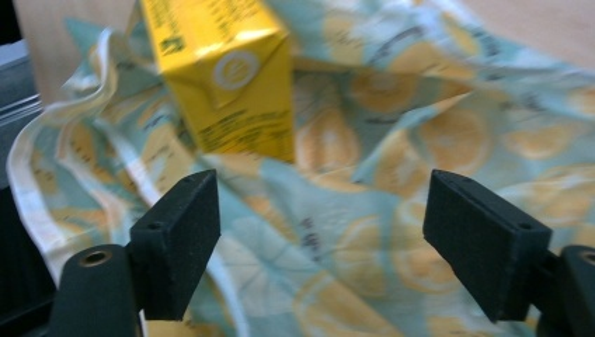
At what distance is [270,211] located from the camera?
150 millimetres

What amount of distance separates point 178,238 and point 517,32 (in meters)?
0.307

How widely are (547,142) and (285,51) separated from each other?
180mm

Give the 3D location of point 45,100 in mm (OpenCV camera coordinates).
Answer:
(-198, -55, 239)

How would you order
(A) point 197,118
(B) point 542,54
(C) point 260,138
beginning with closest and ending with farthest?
(A) point 197,118 → (C) point 260,138 → (B) point 542,54

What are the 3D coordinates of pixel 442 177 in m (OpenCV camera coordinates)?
(0.044, 0.002, 0.090)

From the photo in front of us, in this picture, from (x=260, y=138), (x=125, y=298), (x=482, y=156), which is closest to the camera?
(x=125, y=298)

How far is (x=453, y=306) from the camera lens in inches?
5.71

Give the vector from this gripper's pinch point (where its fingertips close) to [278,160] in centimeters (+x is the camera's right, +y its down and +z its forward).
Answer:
(-1.8, -1.2, 3.7)

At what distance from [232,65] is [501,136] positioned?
174mm

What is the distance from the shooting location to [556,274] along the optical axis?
63 mm

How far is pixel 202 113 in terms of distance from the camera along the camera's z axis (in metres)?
0.107

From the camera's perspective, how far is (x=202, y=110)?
10.6 cm

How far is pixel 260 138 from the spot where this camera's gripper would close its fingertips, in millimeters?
39

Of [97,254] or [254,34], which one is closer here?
[97,254]

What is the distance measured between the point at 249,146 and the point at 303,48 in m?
0.069

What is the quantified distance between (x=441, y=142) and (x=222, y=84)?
0.144m

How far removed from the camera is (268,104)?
117mm

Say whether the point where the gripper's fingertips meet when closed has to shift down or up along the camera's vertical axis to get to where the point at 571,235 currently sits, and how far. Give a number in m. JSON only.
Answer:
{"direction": "down", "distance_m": 0.027}

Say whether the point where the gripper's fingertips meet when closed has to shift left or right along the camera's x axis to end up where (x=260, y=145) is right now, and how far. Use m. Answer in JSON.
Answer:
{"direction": "left", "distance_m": 0.025}

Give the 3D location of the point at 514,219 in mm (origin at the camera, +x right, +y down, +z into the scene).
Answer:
(50, 11, 69)

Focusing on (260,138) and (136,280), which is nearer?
(136,280)

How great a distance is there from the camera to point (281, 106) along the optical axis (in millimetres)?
120

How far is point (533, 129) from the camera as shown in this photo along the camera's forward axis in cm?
18.6

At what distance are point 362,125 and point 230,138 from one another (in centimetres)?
10.2

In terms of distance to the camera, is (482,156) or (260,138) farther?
(482,156)

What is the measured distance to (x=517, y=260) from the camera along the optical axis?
2.61 inches
